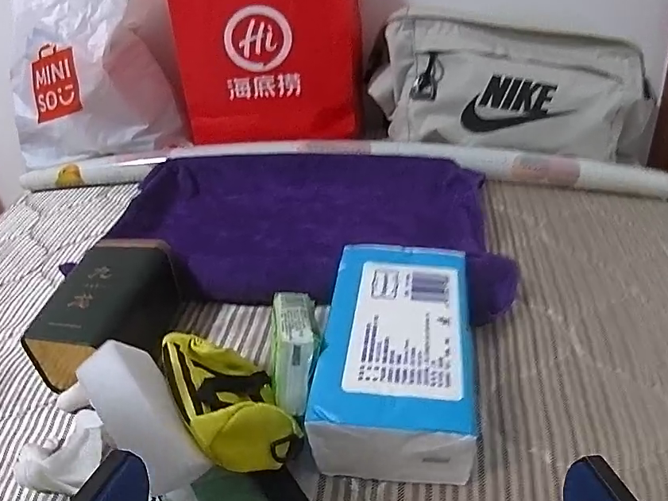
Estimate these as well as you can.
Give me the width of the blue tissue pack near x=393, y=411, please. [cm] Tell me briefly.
The blue tissue pack near x=393, y=411 is roughly 8.7 centimeters across.

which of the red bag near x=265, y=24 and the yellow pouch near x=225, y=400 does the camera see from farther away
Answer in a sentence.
Of the red bag near x=265, y=24 and the yellow pouch near x=225, y=400, the camera is farther from the red bag.

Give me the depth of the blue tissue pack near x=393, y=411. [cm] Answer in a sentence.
In camera coordinates, the blue tissue pack near x=393, y=411 has a depth of 24.6 centimeters.

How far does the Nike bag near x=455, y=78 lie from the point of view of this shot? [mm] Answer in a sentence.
Looking through the camera, the Nike bag near x=455, y=78 is about 520 millimeters away.

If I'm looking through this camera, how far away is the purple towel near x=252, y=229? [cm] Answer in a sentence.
Measured from the camera, the purple towel near x=252, y=229 is 47.4 centimeters away.

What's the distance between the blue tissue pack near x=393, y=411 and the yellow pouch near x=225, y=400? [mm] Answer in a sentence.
The direct distance between the blue tissue pack near x=393, y=411 and the yellow pouch near x=225, y=400 works out to 97 millimeters.

